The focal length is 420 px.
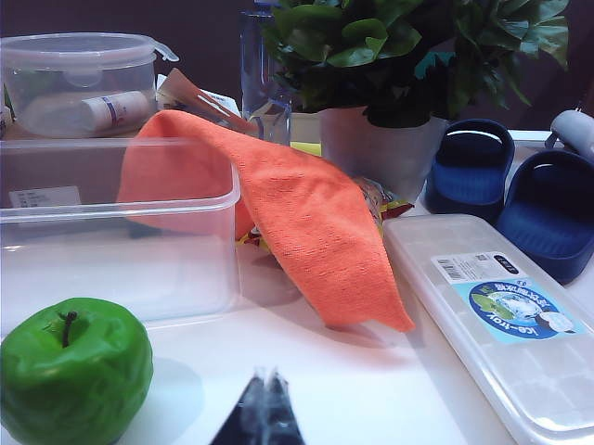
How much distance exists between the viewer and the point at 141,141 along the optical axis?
402 millimetres

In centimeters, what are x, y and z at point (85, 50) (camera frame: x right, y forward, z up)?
(-21.8, 42.7, 17.2)

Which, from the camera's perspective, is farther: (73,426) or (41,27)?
(41,27)

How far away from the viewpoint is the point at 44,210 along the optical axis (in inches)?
10.74

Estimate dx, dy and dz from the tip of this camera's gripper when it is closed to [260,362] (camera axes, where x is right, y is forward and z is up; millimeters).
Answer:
(-21, 205, -63)

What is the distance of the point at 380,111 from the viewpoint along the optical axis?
1.207 ft

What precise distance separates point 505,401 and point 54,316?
10.15 inches

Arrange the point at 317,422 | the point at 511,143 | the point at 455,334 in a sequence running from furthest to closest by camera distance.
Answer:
the point at 511,143 > the point at 455,334 > the point at 317,422

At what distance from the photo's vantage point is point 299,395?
277 millimetres

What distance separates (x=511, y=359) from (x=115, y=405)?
0.760 feet

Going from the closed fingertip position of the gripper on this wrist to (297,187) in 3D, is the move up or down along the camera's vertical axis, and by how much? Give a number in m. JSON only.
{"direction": "up", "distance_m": 0.065}

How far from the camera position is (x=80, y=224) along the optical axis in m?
0.28

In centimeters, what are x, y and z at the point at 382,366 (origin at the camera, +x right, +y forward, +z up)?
(5.7, 30.0, -10.3)

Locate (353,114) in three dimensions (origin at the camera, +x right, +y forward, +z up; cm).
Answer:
(5.0, 41.9, 10.6)

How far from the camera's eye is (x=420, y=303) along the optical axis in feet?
1.16

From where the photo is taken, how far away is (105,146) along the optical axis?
399mm

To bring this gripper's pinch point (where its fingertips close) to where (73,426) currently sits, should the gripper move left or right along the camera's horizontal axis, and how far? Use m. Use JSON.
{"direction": "left", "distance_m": 0.105}

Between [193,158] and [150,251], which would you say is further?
[193,158]

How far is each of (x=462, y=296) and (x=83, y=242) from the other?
27.2cm

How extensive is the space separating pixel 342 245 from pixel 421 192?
25.8cm

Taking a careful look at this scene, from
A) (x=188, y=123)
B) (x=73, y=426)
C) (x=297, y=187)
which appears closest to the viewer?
(x=73, y=426)

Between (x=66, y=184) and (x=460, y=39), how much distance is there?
378 mm

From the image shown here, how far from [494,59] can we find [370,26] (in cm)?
11.6

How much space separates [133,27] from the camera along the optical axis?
0.63m

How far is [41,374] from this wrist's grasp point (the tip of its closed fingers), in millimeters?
162

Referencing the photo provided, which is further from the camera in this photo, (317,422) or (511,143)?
(511,143)

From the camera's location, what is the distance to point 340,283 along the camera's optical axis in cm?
30.6
